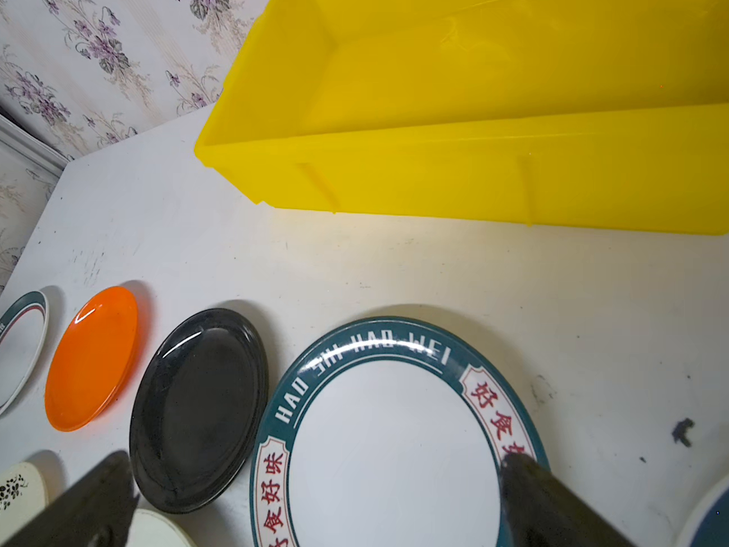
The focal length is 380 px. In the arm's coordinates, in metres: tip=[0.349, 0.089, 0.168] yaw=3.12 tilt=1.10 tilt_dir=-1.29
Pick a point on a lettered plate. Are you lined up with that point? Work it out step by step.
Lettered plate: pixel (394, 421)
Where the gripper would land if lowered straight down: (449, 490)
Gap right in the image ≈ -0.027 m
Gap up in the image ≈ 0.035 m
Image right, in the arm's axes = (cos(yaw), sin(yaw)) = (cos(3.12), sin(3.12)) = (-1.000, 0.022)
Image up, in the arm's axes = (-sin(yaw), cos(yaw)) = (-0.022, -1.000)
Move = gap right · image right + gap up · image up = -0.027 · (-1.000, 0.022) + 0.035 · (-0.022, -1.000) = (0.026, -0.036) m
Goal = tip + move = (0.349, 0.089) + (0.026, -0.036) = (0.375, 0.053) m
Length of the move = √(0.026² + (-0.036)²) = 0.044 m
Lined up (within 0.02 m)? 0.044 ≥ 0.02, so no
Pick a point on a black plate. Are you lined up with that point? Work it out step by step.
Black plate: pixel (203, 390)
Where the gripper would land if lowered straight down: (449, 490)
Gap right in the image ≈ -0.197 m
Gap up in the image ≈ 0.074 m
Image right, in the arm's axes = (cos(yaw), sin(yaw)) = (cos(3.12), sin(3.12)) = (-1.000, 0.022)
Image up, in the arm's axes = (-sin(yaw), cos(yaw)) = (-0.022, -1.000)
Move = gap right · image right + gap up · image up = -0.197 · (-1.000, 0.022) + 0.074 · (-0.022, -1.000) = (0.195, -0.078) m
Goal = tip + move = (0.349, 0.089) + (0.195, -0.078) = (0.544, 0.011) m
Length of the move = √(0.195² + (-0.078)²) = 0.210 m
Lined up (within 0.02 m)? 0.210 ≥ 0.02, so no
